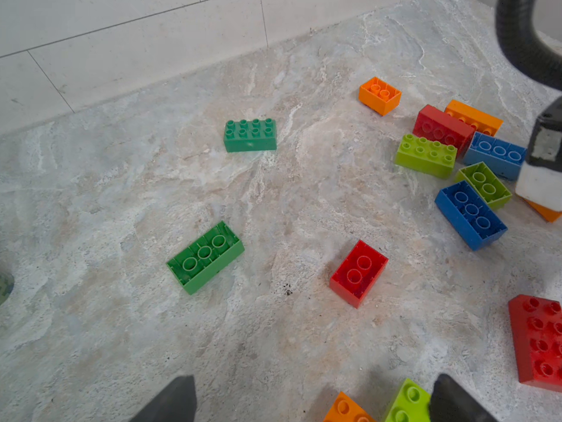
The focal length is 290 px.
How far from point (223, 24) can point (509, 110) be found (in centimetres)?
44.5

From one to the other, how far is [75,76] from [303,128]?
1.104ft

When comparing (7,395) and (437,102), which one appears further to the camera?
(437,102)

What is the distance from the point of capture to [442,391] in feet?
0.26

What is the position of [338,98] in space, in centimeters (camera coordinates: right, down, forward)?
(8.4, -15.0, 41.3)

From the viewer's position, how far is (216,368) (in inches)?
9.46

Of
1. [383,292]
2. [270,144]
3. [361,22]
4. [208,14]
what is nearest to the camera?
[383,292]

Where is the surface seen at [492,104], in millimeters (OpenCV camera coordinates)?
(291, -136, 370)

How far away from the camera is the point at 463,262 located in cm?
26.0

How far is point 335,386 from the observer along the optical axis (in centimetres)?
22.1

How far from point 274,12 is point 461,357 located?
0.54 meters

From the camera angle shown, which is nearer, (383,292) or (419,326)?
(419,326)

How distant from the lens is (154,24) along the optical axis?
1.488ft

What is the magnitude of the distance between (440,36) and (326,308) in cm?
48.4

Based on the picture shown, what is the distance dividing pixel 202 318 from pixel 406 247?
0.20 metres

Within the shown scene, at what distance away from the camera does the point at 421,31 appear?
491mm

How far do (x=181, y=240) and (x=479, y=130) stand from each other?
0.36 metres

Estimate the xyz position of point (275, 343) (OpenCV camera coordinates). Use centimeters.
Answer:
(-0.3, 10.5, 24.4)

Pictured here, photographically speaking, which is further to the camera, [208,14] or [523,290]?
[208,14]

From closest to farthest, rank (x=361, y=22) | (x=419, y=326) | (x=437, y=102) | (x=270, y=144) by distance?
(x=419, y=326) → (x=270, y=144) → (x=437, y=102) → (x=361, y=22)

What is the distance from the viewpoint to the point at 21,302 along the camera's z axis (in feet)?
0.97

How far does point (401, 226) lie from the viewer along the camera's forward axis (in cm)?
28.9

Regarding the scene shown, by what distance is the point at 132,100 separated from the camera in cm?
45.5
